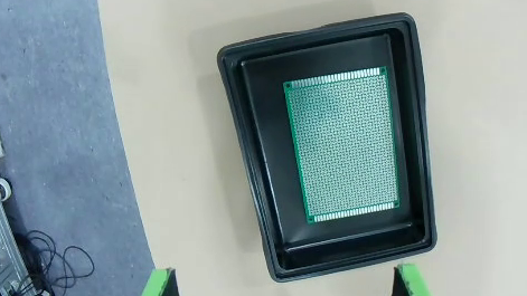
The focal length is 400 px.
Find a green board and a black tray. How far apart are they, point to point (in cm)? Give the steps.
Green board: at (338, 112), depth ≈ 30.4 cm
Black tray: at (301, 247), depth ≈ 33.6 cm
Difference in the image plane ≈ 11.5 cm
Depth difference = 33.6 - 30.4 = 3.2 cm
Total distance = √(difference in the image plane² + depth difference²) = √(11.5² + 3.2²) = 11.9 cm
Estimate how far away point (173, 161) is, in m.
0.316
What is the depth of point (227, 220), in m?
0.333
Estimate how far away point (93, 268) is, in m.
1.334
